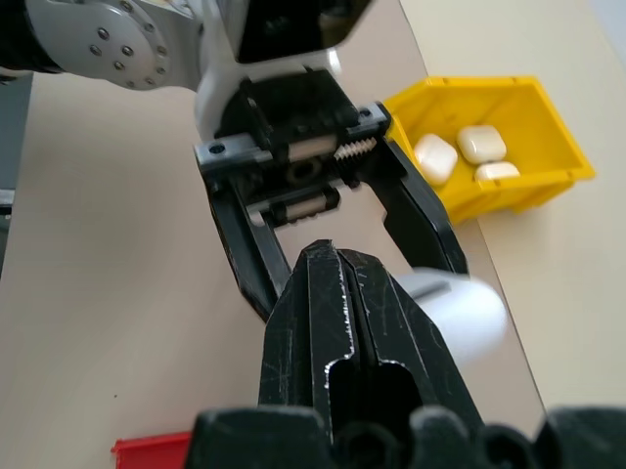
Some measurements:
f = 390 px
> Between the spot at pixel (18,264) and the spot at pixel (416,314), how far is it, in mm?
282 millimeters
> How long would a straight line from the spot at pixel (277,193) to the spot at pixel (258,266) be, in mm?
36 millimeters
> At what distance from the camera does the spot at pixel (277,193) appear, in mm?
152 millimeters
> Estimate how far the spot at pixel (46,284) lies from the spot at pixel (541,277) in the physical scene. (in mm)
419 millimeters
> How far is the spot at pixel (258,266) from where the picture was taken, in mm?
128 millimeters
> Say the depth of the spot at pixel (260,144). (in mm)
137 millimeters
